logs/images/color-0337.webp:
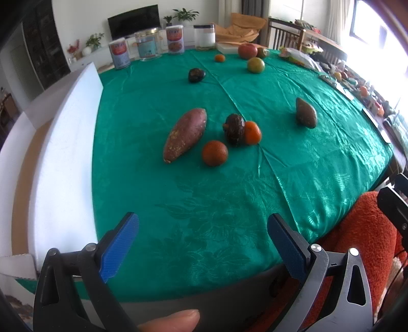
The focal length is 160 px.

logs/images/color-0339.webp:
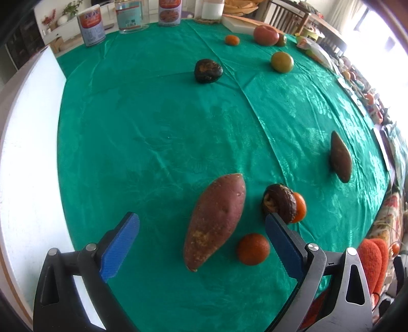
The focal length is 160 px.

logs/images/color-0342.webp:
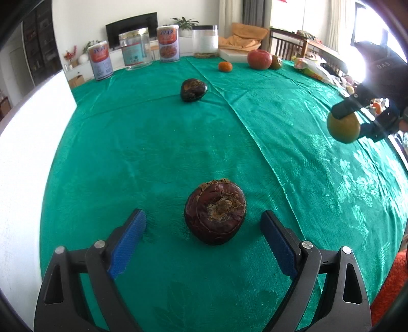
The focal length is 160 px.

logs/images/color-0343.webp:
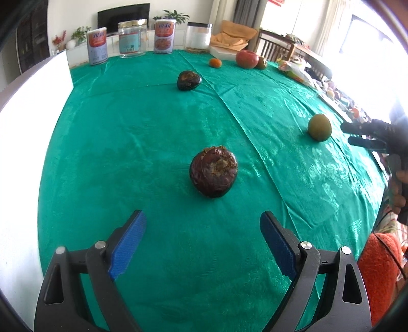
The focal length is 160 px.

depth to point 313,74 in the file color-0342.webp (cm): 36.2
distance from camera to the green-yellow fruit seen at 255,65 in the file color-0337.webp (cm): 33.6
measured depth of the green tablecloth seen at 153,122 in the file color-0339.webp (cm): 17.5
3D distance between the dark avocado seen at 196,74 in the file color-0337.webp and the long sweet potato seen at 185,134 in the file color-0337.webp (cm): 20.2
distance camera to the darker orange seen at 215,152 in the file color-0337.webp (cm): 18.2
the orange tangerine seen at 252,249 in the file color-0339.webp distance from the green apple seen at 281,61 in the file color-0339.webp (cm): 32.1
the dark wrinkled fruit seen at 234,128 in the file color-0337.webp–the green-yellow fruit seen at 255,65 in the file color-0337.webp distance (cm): 28.4
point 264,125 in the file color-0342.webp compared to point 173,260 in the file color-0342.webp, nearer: point 173,260 in the file color-0342.webp
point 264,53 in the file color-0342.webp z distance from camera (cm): 30.7
